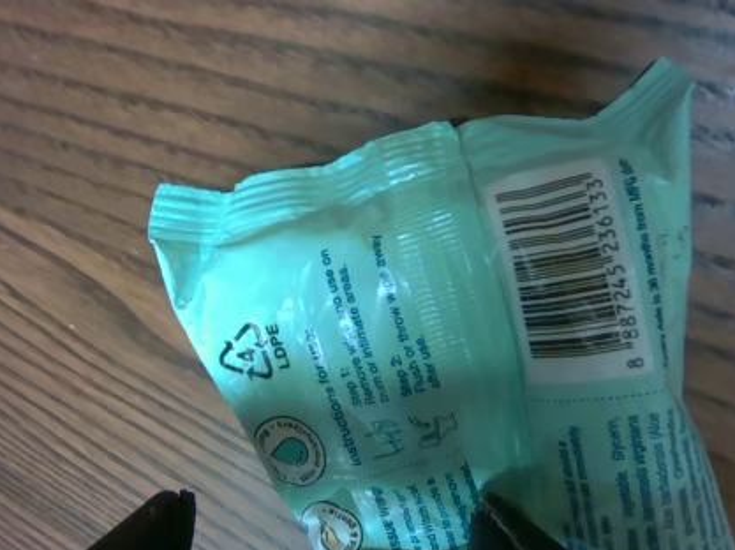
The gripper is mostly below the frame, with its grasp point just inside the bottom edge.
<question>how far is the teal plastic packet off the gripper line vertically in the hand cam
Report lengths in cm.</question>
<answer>up 4.1 cm</answer>
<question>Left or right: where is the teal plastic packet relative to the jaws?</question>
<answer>right</answer>
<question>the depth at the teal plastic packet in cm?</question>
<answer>8.1 cm</answer>
